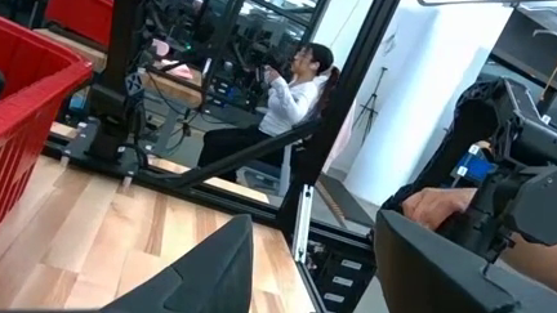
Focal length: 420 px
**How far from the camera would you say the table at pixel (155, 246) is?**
58.3 centimeters

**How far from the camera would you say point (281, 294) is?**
61.2 centimeters

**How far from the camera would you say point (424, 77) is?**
478.2 centimeters

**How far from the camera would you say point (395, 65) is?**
493.3 centimeters

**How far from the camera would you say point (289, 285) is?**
64.6 centimeters

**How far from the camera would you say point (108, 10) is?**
216.7 centimeters

